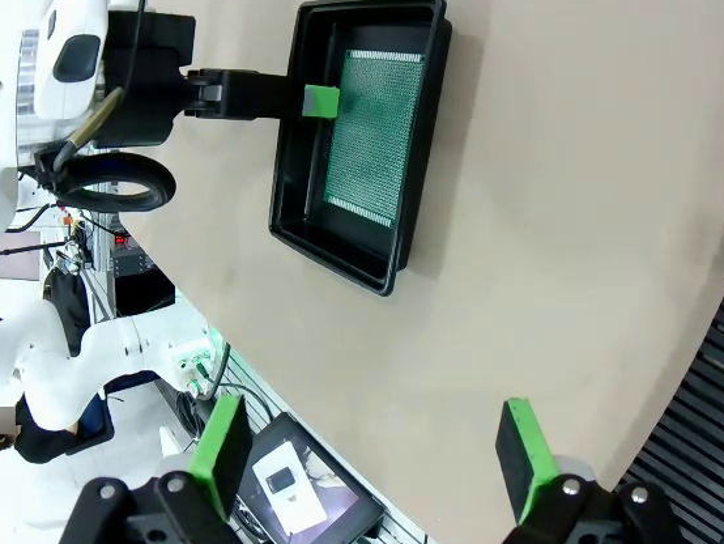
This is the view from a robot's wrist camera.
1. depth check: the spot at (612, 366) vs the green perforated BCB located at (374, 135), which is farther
Comparing the spot at (612, 366) with the green perforated BCB located at (374, 135), the object at greater depth is the green perforated BCB located at (374, 135).
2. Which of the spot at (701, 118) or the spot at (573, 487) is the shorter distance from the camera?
In the comparison between the spot at (701, 118) and the spot at (573, 487), the closer to the camera is the spot at (573, 487).
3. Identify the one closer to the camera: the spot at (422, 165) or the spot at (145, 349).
Of the spot at (145, 349) and the spot at (422, 165), the one nearer the lens is the spot at (422, 165).
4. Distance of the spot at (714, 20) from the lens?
In camera coordinates, the spot at (714, 20) has a depth of 0.151 m.
